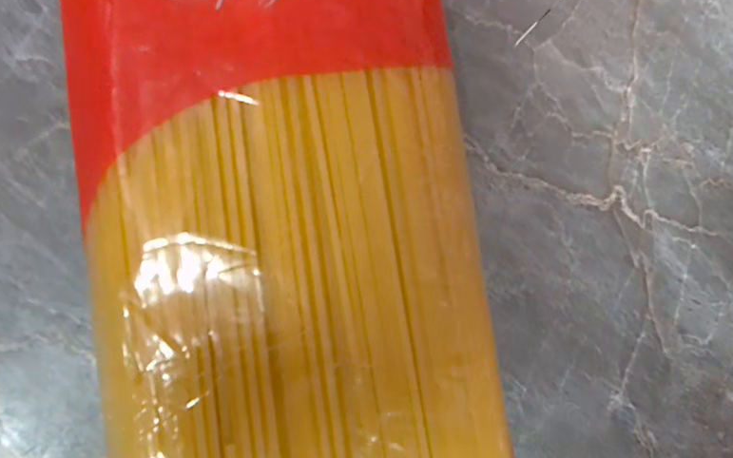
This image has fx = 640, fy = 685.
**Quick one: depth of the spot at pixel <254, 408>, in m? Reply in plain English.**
The camera is separated from the spot at pixel <254, 408> by 0.137 m.

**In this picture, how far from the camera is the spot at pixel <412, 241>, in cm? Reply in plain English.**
The camera sees the spot at pixel <412, 241> at a depth of 14.5 cm.

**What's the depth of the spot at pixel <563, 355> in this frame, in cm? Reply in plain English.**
The camera is separated from the spot at pixel <563, 355> by 17.6 cm.

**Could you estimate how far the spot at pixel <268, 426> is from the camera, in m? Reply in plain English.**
In camera coordinates, the spot at pixel <268, 426> has a depth of 0.137 m.

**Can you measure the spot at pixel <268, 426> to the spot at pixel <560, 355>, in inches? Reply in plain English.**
The distance of the spot at pixel <268, 426> from the spot at pixel <560, 355> is about 3.3 in.

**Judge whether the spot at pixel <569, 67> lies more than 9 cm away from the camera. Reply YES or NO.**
YES

